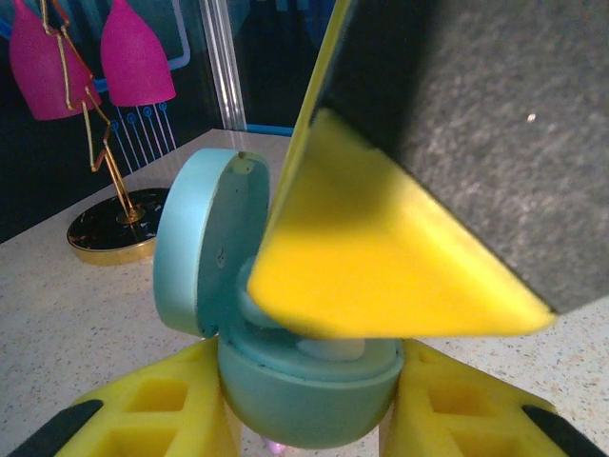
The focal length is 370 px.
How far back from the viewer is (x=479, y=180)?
34 millimetres

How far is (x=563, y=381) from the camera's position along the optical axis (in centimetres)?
26.8

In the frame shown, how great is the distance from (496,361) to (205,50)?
0.74 meters

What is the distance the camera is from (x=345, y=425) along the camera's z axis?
66 mm

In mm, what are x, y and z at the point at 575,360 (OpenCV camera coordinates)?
(208, 102, 282)

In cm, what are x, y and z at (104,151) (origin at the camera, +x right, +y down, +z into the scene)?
(-22.4, -8.5, 41.2)

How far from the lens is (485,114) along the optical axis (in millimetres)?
33

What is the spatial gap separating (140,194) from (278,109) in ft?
1.25

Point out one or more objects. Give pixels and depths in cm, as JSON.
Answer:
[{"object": "teal charging case", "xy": [314, 386], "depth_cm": 6.1}, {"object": "whitish earbud", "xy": [335, 348], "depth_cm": 6.6}]

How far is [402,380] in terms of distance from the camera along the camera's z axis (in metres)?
0.08

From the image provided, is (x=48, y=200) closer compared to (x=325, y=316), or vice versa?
(x=325, y=316)

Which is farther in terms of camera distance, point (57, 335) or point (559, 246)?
point (57, 335)

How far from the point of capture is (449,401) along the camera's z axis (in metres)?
0.07

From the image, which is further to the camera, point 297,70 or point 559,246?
point 297,70

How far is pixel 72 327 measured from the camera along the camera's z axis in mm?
353

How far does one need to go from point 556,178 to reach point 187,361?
0.247 feet

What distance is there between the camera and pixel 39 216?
1.742 feet

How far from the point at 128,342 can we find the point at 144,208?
0.21 m
